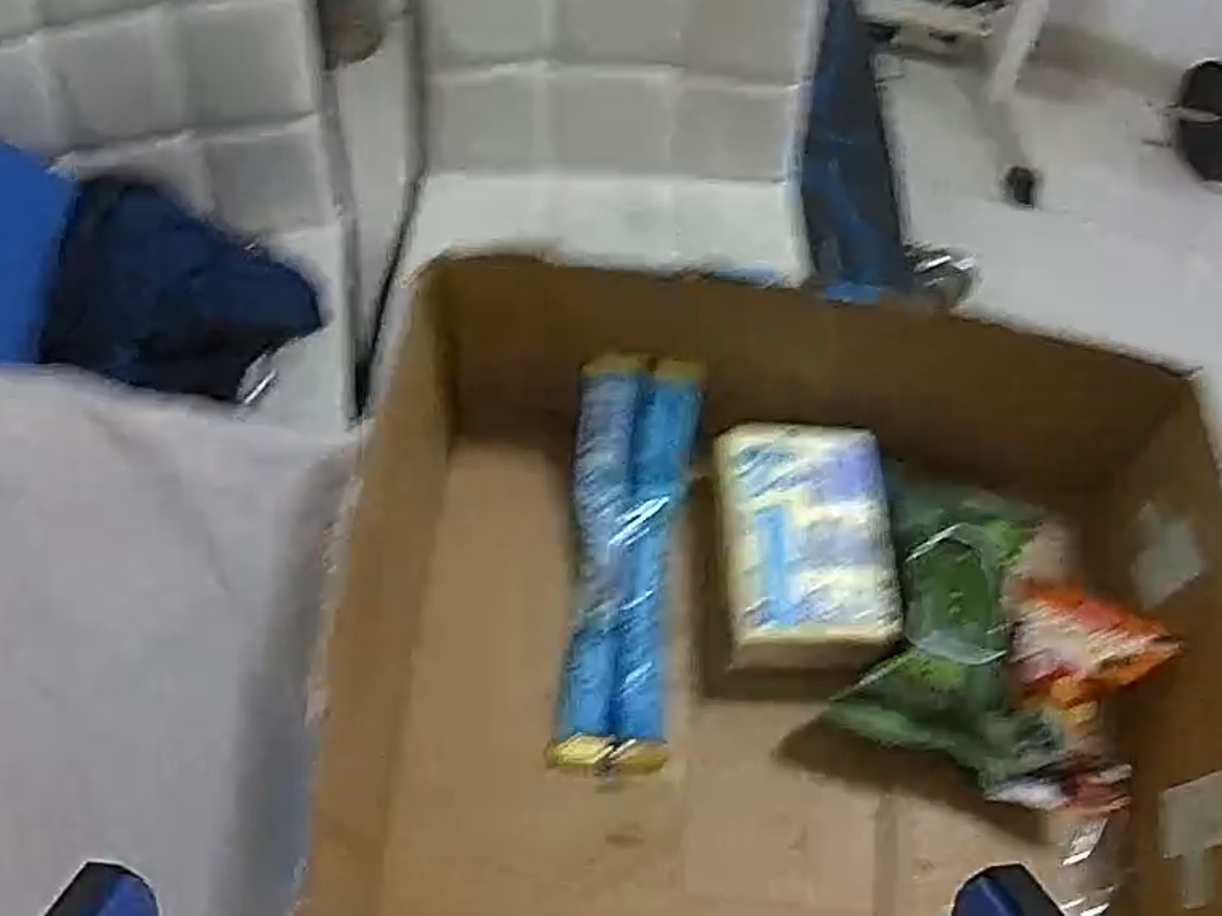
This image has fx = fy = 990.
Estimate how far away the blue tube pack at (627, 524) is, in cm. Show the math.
Physical size ≈ 16.8 cm
Edges: (603, 769), (644, 360)
Size in pixels = √((644 - 603)² + (769 - 360)²) = 411 px
Depth = focal length · physical size / size in pixels = 990 · 16.8 / 411 = 40.5 cm
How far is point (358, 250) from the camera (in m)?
0.973
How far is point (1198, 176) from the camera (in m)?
1.723
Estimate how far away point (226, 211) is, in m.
0.907
